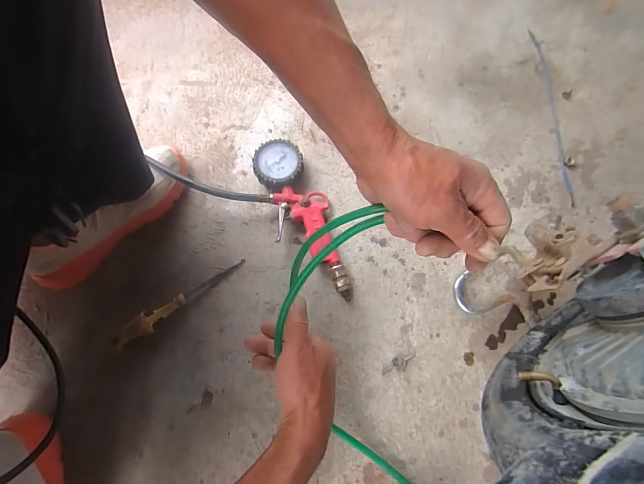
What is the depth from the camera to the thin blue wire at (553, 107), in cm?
52.3
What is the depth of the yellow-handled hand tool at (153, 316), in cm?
48.7
